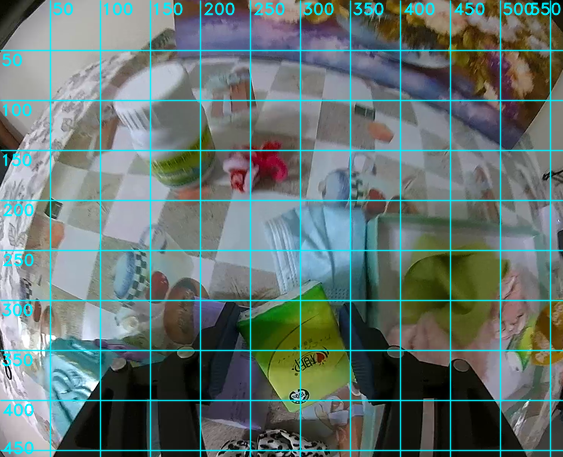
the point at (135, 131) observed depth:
5 in
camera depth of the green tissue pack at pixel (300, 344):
4 in
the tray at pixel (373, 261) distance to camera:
6 in
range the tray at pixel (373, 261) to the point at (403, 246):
2 in
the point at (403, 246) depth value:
7 in
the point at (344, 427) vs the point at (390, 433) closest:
the point at (390, 433)
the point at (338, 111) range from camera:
9 in
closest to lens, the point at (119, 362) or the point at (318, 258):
the point at (119, 362)
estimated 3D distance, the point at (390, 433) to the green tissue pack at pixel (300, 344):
3 in
